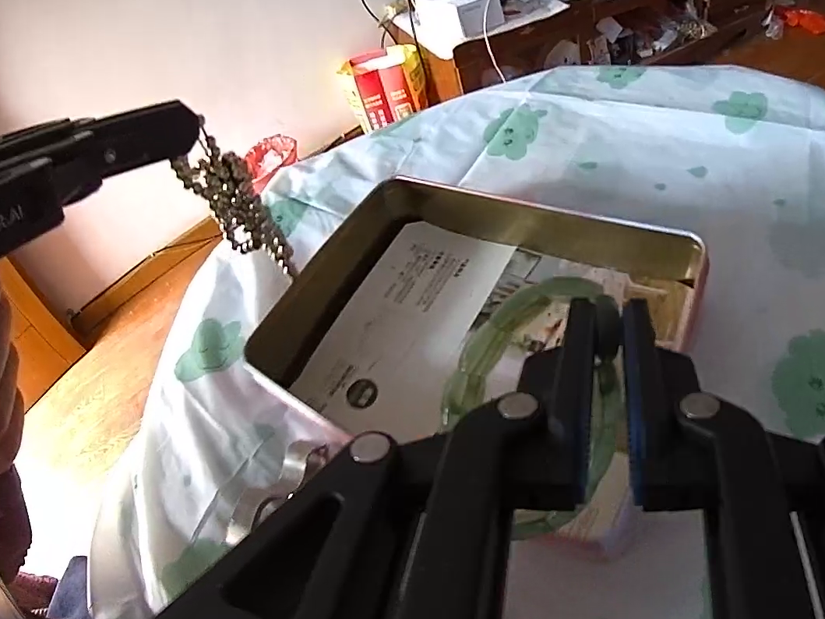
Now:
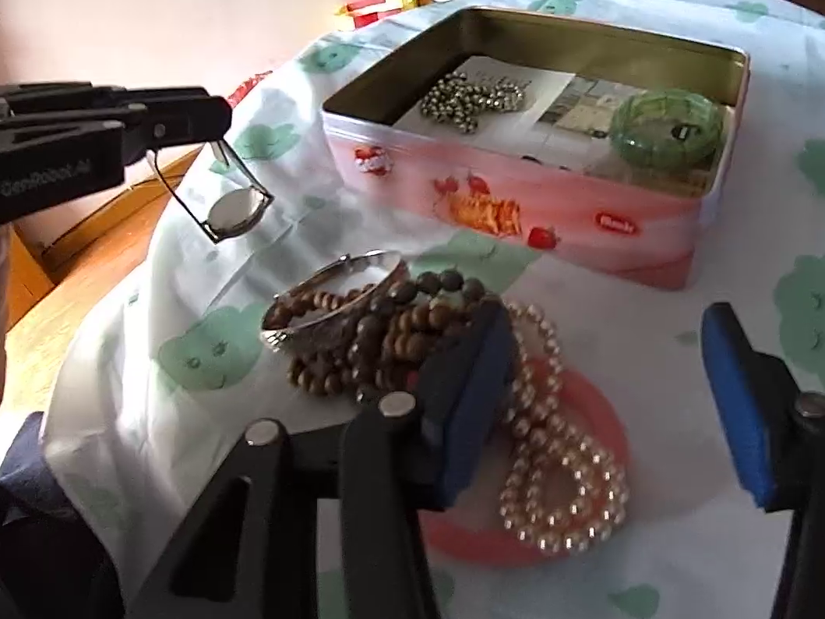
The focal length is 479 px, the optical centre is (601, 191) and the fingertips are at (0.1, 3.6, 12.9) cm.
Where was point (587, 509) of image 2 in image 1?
out of view
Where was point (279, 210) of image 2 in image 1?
[234, 438]
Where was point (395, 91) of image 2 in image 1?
[324, 289]
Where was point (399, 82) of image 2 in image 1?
[328, 277]
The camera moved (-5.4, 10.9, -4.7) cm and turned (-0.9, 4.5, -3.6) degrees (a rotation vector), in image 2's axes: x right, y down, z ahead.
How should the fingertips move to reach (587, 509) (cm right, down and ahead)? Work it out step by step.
In image 1: out of view, so can't triangulate
Depth by eye: about 11.0 cm
Right of the camera: about -0.4 cm
Down from the camera: about 8.7 cm
From the fingertips = (right, down, depth) - fingertips = (-0.4, 8.7, 11.0) - (0.1, 3.6, 12.9) = (-0.5, 5.1, -1.9) cm
Would closing now pinch that exact spot? no
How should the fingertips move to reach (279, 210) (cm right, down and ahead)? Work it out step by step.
In image 1: (234, 438)
Lens distortion: too large to triangulate
Depth by eye: about 21.0 cm
Right of the camera: about -17.0 cm
Down from the camera: about 1.0 cm
From the fingertips = (right, down, depth) - fingertips = (-17.0, 1.0, 21.0) - (0.1, 3.6, 12.9) = (-17.1, -2.6, 8.1) cm
Would closing now pinch that exact spot? no
